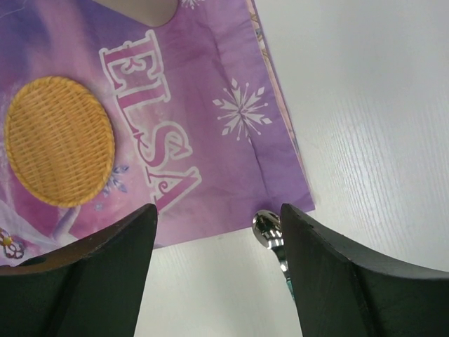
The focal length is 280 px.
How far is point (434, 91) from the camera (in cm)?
28.4
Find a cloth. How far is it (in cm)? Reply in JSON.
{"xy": [187, 90], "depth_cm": 33.4}
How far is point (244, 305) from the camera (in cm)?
36.8
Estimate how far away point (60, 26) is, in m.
0.361
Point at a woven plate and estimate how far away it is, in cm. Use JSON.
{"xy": [59, 137], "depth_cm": 38.7}
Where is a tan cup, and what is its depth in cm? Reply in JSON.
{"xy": [153, 13], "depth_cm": 30.1}
